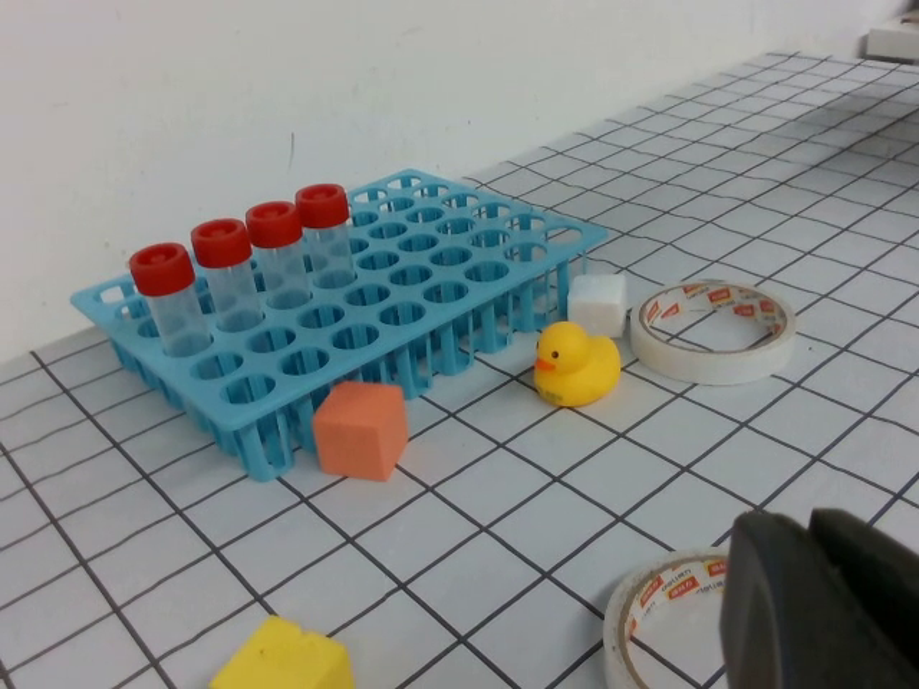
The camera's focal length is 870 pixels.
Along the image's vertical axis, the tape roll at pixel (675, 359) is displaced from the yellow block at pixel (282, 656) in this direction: up.
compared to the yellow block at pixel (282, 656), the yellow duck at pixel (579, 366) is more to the right in this shot.
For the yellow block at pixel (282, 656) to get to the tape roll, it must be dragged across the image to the right.
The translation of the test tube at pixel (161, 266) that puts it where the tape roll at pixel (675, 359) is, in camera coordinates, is 27.4 cm to the right, 4.8 cm down and 4.6 cm forward.
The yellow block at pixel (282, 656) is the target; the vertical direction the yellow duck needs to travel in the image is down.
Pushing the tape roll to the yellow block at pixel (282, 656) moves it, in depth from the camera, closer
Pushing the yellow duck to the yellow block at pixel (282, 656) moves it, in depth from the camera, closer
